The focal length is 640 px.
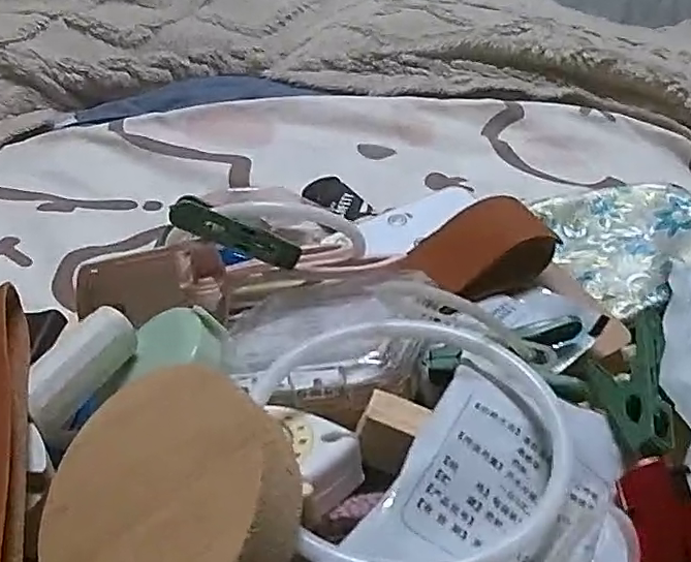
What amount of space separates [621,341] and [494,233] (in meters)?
0.067

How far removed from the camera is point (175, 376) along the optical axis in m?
0.142

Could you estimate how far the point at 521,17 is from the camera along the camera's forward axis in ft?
1.835

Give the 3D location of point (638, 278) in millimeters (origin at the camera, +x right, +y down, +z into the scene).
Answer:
(123, -6, 253)

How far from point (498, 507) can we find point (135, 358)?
0.406 ft

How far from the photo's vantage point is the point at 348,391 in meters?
0.171

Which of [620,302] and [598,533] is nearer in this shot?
[598,533]

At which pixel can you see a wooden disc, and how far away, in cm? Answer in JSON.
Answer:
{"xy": [167, 518], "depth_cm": 11.7}

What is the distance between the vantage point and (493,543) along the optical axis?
0.125 m

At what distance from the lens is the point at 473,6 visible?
1.893 ft

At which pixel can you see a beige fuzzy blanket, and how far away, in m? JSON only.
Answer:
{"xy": [64, 22], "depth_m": 0.510}

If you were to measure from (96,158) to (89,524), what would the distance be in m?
0.333

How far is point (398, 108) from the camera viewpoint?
0.445m

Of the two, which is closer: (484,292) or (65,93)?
(484,292)

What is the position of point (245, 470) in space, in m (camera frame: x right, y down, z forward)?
(-0.020, 0.035, 0.117)

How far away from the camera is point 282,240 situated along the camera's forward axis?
233mm

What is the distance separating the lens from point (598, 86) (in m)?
0.488

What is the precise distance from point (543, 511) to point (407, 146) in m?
0.322

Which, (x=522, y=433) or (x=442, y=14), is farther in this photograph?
(x=442, y=14)
